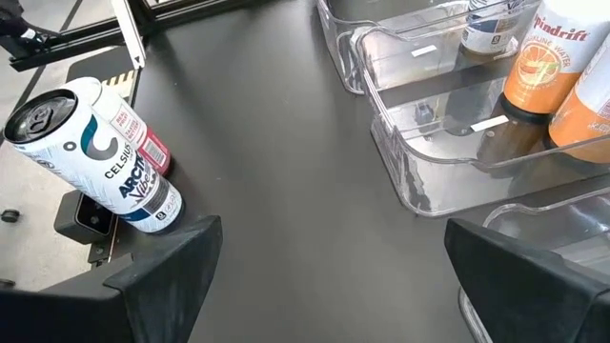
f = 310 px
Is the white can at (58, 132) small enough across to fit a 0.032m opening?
nope
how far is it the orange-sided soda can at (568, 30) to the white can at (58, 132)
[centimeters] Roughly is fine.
approximately 40cm
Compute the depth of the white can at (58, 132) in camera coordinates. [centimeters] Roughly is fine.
approximately 22cm
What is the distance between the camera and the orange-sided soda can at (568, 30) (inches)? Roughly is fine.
approximately 10in
